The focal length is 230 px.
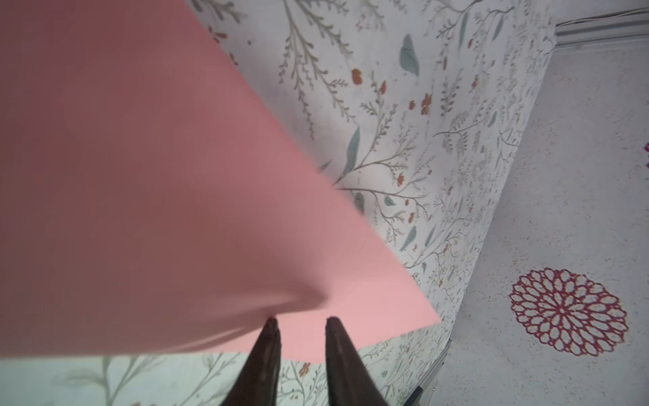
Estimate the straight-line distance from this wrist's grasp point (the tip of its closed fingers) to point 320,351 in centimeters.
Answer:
10.6

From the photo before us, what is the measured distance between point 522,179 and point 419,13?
1.982 feet

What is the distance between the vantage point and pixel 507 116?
37.2 cm

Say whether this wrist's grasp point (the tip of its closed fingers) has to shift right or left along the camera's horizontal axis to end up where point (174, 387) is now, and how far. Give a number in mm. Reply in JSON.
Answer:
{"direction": "left", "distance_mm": 61}

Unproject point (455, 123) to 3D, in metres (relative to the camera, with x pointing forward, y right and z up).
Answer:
(0.239, 0.159, 0.076)

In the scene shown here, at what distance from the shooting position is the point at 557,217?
50.8 cm

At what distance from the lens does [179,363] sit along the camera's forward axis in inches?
4.13

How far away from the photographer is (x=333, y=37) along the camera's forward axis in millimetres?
110

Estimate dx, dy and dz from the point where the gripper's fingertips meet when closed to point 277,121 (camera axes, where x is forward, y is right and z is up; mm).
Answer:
(9, -12, 84)

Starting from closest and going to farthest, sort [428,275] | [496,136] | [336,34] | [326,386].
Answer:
[336,34] < [326,386] < [428,275] < [496,136]

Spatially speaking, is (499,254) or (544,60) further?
(499,254)

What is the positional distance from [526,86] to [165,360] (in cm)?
59.4

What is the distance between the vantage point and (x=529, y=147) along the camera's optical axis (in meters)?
0.536

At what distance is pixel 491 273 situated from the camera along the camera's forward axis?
0.592m

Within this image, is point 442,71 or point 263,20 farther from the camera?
point 442,71

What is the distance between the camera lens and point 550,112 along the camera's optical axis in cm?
51.1

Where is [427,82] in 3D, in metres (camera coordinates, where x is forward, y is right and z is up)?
(0.178, 0.096, 0.087)

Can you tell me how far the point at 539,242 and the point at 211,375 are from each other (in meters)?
0.724

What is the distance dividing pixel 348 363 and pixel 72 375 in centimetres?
9.6

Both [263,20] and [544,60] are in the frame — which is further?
[544,60]

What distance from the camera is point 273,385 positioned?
0.249 ft

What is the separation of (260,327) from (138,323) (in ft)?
0.198

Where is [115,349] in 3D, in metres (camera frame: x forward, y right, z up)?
(0.085, -0.071, -0.053)

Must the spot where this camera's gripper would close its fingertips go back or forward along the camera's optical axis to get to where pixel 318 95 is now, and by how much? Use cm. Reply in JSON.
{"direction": "forward", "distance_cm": 2.0}

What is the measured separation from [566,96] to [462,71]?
0.513 meters

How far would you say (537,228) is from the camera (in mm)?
530

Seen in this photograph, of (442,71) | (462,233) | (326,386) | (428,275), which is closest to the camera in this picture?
(442,71)
